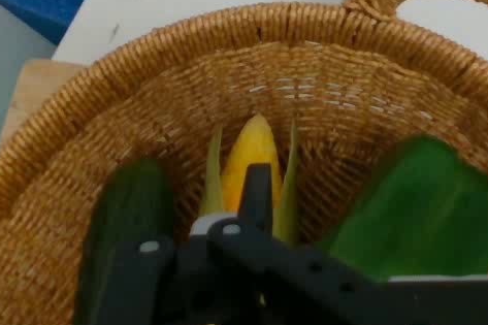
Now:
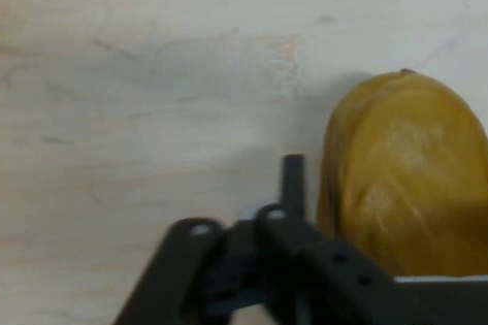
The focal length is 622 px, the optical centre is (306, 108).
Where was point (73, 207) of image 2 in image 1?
out of view
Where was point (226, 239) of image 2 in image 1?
on the gripper
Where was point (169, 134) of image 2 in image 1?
out of view
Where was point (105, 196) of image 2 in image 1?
out of view
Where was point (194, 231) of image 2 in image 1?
on the gripper
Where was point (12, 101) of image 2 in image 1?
out of view
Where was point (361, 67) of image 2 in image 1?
out of view
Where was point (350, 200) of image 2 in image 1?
out of view
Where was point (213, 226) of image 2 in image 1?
on the gripper
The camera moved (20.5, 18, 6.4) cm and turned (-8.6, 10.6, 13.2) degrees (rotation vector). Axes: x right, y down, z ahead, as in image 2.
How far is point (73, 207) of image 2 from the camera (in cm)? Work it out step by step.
Match in image 1: out of view, so can't triangulate
Depth: about 22.6 cm
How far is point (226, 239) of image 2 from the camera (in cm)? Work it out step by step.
Match in image 1: it moves with the camera, so can't triangulate
Depth: about 13.9 cm
